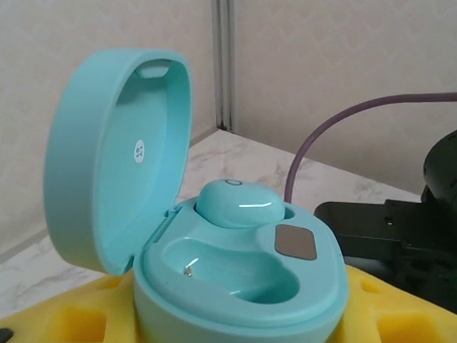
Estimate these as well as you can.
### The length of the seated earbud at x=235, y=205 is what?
2.2cm

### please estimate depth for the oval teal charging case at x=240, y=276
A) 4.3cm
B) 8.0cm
B) 8.0cm

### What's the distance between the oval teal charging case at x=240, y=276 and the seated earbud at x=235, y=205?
1.9cm

